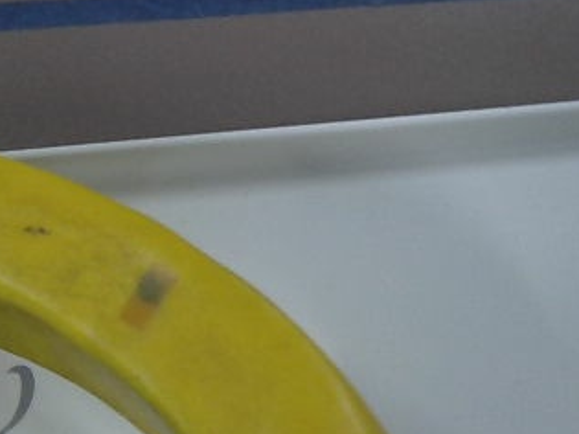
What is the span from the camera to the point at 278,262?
0.773ft

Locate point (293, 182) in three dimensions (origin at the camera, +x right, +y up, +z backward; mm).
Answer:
(1, 10, -243)

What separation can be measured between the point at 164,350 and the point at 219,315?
1.1 cm

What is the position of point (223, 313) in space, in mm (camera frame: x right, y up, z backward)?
(-11, -16, -141)

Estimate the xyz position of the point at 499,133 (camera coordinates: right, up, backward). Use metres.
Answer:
(0.061, 0.024, -0.250)

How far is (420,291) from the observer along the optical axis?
0.779 feet

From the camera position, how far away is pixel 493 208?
9.74 inches

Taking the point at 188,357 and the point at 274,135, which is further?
the point at 274,135

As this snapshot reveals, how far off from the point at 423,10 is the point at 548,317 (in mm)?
102

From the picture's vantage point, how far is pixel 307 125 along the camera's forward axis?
0.824 feet

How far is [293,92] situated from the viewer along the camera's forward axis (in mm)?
254

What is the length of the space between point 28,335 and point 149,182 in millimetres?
83

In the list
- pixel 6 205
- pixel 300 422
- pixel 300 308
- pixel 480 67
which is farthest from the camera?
pixel 480 67

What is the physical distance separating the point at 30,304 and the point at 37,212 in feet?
0.06

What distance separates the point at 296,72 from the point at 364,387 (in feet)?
0.31

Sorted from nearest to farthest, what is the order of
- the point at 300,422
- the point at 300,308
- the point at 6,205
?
1. the point at 300,422
2. the point at 6,205
3. the point at 300,308

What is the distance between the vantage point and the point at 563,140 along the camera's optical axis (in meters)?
0.25

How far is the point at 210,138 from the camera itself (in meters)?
0.24

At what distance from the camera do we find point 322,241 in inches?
9.40

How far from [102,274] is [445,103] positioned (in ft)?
0.48

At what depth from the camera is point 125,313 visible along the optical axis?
142 millimetres

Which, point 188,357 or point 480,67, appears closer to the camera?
point 188,357

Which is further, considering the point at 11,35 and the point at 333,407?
the point at 11,35
